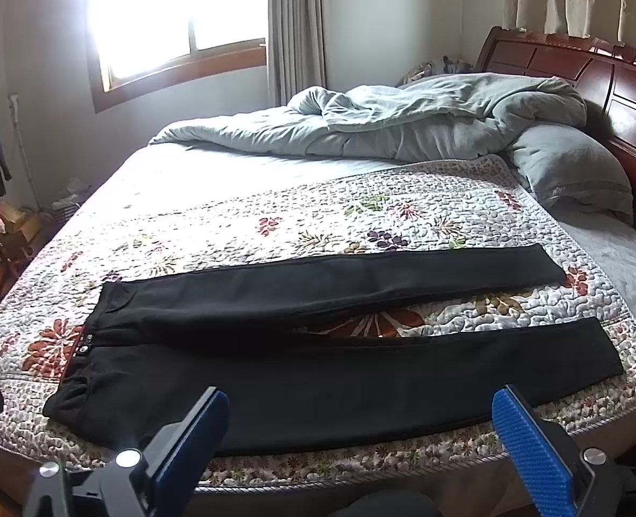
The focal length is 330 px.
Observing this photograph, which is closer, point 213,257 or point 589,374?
point 589,374

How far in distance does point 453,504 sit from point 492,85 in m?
1.247

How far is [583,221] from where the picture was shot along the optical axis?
0.649 metres

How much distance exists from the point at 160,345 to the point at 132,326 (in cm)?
8.0

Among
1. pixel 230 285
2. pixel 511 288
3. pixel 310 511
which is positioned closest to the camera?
pixel 310 511

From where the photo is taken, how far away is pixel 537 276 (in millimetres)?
497

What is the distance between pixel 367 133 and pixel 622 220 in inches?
34.49

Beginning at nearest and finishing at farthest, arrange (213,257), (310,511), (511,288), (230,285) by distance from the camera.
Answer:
(310,511)
(511,288)
(230,285)
(213,257)

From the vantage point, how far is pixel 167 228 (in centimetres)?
85.2

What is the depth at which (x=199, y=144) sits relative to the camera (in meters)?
1.510

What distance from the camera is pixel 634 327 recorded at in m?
0.363

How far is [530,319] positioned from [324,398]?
341mm

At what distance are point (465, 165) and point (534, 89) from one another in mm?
436

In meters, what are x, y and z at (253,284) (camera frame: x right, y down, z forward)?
(-0.115, 0.043, 0.569)

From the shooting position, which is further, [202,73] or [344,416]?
[202,73]

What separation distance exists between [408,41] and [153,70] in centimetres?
183.0

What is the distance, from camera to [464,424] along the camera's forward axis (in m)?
0.321

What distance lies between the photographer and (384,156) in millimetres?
1028

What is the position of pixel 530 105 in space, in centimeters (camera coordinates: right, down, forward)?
(65.0, -51.9, 80.4)

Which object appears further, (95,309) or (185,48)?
(185,48)

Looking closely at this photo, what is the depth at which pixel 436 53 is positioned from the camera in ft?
6.372

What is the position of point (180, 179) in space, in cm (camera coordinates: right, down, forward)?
(-54.8, -32.0, 119.5)

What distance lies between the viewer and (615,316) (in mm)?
396
